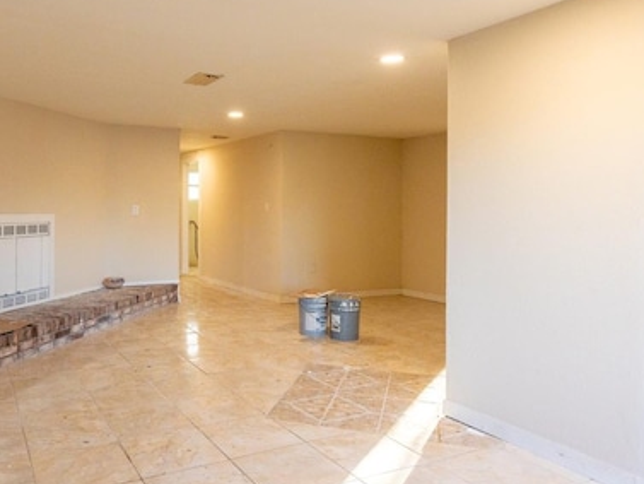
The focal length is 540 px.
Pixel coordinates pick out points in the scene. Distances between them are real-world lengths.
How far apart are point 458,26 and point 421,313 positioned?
4.27m

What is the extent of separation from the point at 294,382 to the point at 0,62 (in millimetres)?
3096

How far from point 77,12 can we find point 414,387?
10.6 ft

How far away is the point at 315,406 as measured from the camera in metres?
3.56

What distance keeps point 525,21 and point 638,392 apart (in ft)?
6.03

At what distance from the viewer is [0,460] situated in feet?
8.26

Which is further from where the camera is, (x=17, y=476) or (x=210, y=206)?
(x=210, y=206)

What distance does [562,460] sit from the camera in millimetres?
2927

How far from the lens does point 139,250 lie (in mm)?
6619

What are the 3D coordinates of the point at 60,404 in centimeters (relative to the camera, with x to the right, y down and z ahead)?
(-165, 102, 329)

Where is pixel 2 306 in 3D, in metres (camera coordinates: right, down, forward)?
(-2.96, 0.61, 4.69)

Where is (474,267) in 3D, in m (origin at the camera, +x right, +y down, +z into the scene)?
(0.84, 0.13, 3.31)

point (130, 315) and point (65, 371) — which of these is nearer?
point (65, 371)

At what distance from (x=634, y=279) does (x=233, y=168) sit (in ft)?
20.3

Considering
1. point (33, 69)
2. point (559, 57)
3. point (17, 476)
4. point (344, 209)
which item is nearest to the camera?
point (17, 476)

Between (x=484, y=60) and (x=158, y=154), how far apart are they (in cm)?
457

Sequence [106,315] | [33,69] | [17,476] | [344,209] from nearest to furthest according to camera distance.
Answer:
[17,476], [33,69], [106,315], [344,209]

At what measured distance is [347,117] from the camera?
6109mm

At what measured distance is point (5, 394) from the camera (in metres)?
3.39

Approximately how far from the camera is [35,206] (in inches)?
198

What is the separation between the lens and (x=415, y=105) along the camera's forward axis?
546 centimetres

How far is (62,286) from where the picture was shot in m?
5.54
